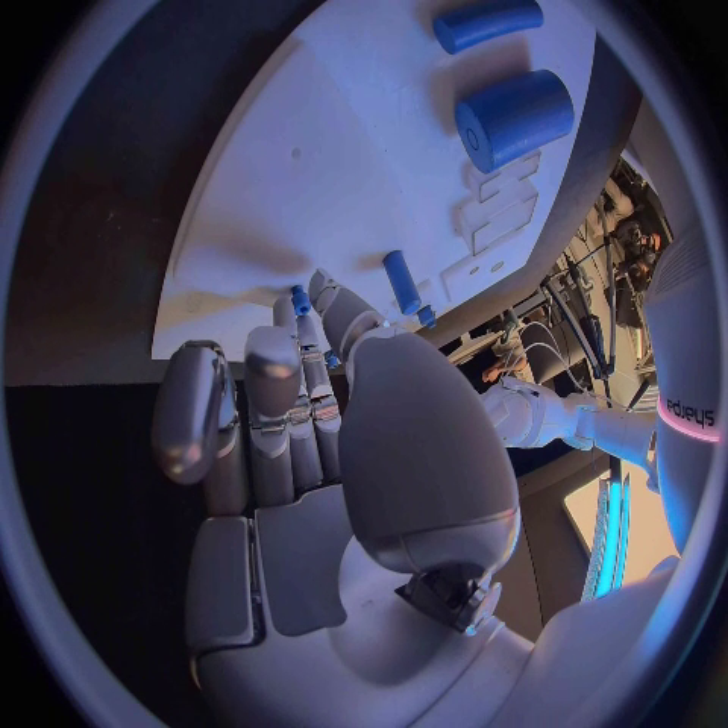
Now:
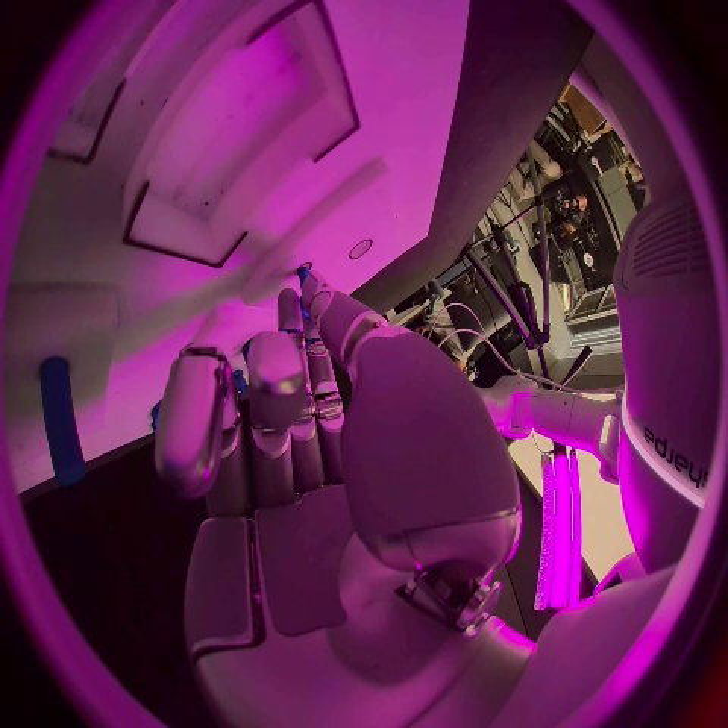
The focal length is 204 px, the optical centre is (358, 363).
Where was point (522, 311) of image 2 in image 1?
[592, 342]
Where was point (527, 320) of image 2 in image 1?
[595, 351]
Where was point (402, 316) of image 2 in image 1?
[476, 341]
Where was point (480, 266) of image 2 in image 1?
[557, 298]
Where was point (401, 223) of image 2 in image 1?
[515, 255]
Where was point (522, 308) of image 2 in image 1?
[592, 340]
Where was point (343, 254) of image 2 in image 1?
[488, 267]
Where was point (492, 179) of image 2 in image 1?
[568, 229]
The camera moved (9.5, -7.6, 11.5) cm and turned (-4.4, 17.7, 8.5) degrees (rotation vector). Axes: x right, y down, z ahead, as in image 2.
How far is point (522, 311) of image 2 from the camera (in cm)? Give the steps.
In image 1: (592, 342)
Lens distortion: too large to triangulate
Depth by eye ~ 55.4 cm
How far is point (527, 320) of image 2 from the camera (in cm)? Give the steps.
In image 1: (595, 351)
Lens distortion: too large to triangulate
Depth by eye ~ 53.9 cm
